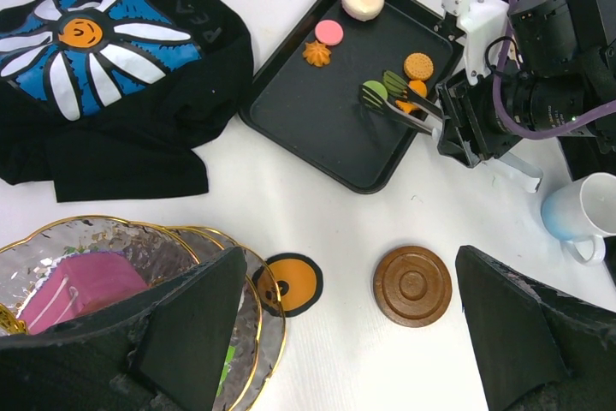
Operator: Sorting the blue-white flower near (x=91, y=49) and the pink pastry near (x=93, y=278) by pixel row counted from the top, smallest first, which ends up first in the list: the blue-white flower near (x=91, y=49) or the pink pastry?
Robot: the blue-white flower
Operator: From the camera's perspective, should a hand pushing the pink pastry sideways away from the gripper start on its left or right side?
Robot: right
